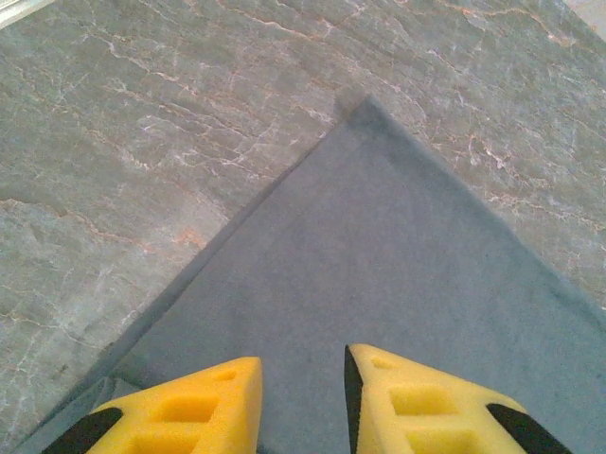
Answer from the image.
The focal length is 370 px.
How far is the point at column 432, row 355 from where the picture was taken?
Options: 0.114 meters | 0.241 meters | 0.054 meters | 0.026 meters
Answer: 0.241 meters
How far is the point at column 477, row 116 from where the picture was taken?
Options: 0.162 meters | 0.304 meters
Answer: 0.304 meters
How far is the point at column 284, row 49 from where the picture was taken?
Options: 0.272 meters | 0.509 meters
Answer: 0.272 meters
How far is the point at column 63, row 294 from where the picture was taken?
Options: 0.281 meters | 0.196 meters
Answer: 0.196 meters
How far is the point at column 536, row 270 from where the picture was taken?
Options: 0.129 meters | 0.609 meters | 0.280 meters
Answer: 0.280 meters
